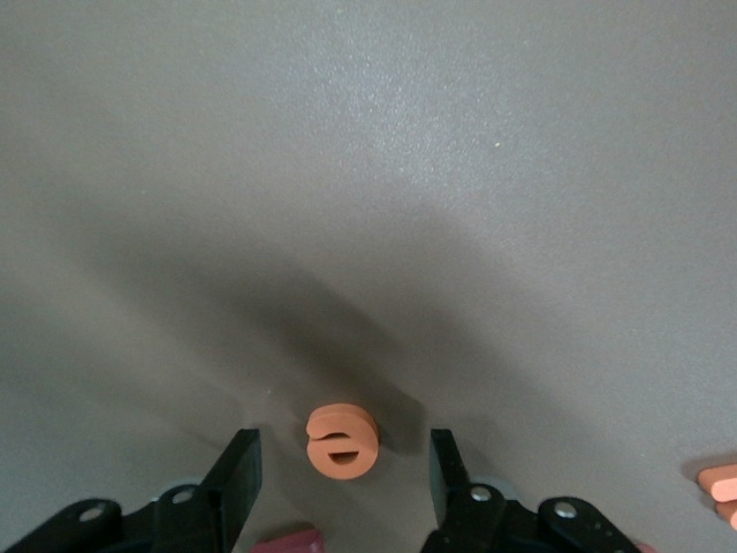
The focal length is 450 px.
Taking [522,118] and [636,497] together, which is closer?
[522,118]

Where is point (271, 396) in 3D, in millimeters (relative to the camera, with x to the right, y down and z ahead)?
(-36, 41, 160)

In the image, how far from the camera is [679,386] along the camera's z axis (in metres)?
0.16

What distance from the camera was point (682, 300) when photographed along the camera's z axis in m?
0.15

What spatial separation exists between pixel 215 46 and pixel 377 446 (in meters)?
0.14

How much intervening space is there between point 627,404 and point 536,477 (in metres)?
0.04

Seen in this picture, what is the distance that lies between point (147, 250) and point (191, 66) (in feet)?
0.20

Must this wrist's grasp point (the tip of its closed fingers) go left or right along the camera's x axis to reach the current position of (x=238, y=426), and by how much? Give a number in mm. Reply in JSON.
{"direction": "left", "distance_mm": 38}

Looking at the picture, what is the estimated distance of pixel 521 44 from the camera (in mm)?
138

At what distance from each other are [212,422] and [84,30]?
13.7cm

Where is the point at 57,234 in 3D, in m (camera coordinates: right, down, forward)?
(-0.108, -0.016, 0.151)

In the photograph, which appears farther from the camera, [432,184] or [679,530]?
[679,530]

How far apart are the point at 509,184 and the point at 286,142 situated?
7.4 centimetres

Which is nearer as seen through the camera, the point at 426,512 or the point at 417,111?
the point at 417,111

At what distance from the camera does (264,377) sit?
0.16m

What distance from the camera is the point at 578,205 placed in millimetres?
146

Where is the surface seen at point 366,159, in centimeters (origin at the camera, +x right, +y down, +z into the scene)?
(-0.2, -4.0, 14.5)

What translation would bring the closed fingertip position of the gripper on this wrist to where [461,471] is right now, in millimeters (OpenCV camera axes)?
(36, -8, -37)

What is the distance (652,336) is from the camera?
0.15m

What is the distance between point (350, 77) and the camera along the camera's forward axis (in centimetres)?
14.1

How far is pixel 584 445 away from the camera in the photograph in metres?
0.16

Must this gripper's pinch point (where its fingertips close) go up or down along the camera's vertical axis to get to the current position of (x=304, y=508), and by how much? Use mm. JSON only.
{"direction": "down", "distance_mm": 24}

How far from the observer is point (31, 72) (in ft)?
0.47

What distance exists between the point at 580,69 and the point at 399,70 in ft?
0.19

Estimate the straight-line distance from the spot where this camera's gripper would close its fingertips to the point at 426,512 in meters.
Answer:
0.04
